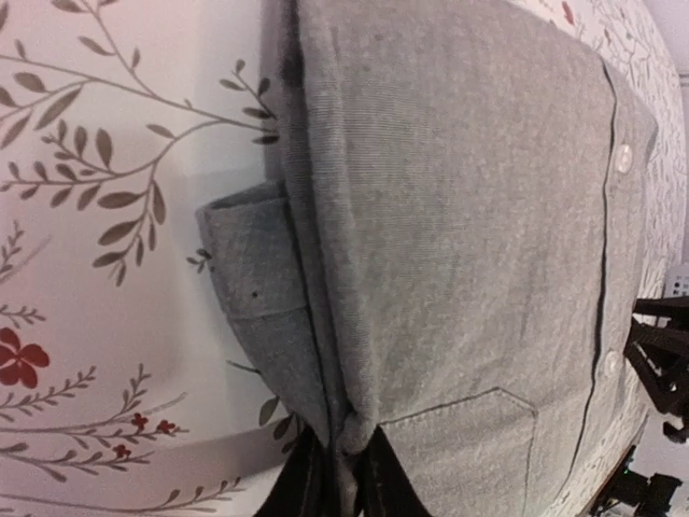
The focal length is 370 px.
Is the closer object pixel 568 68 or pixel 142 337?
pixel 142 337

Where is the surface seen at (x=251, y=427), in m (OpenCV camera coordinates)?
(-0.023, 0.045, 0.086)

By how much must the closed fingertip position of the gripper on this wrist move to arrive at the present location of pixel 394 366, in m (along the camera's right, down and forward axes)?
(0.016, -0.018, 0.012)

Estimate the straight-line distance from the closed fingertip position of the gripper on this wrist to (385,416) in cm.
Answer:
1.9

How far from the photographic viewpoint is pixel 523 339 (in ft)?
0.476

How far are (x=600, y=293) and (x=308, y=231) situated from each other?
0.658 ft

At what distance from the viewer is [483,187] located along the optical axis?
118mm

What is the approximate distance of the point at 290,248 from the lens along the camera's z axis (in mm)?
85

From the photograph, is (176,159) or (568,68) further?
(568,68)

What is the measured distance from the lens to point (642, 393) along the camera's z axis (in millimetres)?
406

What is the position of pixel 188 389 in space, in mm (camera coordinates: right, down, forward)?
(-36, 32, 77)

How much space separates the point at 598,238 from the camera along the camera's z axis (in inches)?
7.10

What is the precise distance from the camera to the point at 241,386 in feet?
0.275

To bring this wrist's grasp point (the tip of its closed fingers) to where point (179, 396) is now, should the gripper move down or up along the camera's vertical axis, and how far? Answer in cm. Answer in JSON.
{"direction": "up", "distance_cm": 1.8}

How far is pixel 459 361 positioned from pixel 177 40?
0.127 meters

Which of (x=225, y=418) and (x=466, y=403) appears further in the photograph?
(x=466, y=403)

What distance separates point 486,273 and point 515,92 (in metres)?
0.074

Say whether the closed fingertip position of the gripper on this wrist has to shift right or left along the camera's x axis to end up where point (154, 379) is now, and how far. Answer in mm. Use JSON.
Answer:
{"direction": "left", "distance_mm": 42}

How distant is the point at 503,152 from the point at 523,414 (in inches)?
4.94

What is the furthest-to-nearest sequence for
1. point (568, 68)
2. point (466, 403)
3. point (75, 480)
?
1. point (568, 68)
2. point (466, 403)
3. point (75, 480)

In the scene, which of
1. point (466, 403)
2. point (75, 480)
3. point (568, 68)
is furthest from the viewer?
point (568, 68)

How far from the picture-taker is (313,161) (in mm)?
84

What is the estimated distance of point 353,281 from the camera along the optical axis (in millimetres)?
90

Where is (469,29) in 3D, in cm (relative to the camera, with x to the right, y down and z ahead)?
(4.7, -8.1, 11.1)

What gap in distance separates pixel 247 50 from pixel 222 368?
7.5 centimetres

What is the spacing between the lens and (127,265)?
0.067 meters
